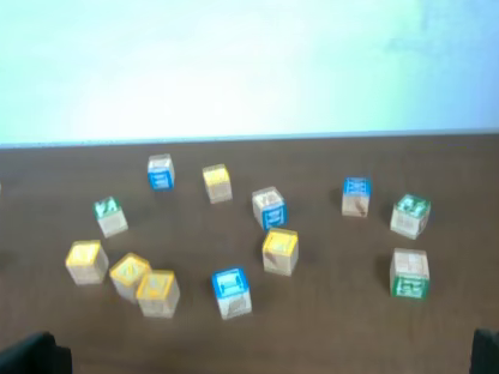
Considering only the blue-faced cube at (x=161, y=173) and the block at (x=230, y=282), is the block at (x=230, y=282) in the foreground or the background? the foreground
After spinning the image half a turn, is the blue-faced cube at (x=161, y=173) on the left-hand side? no
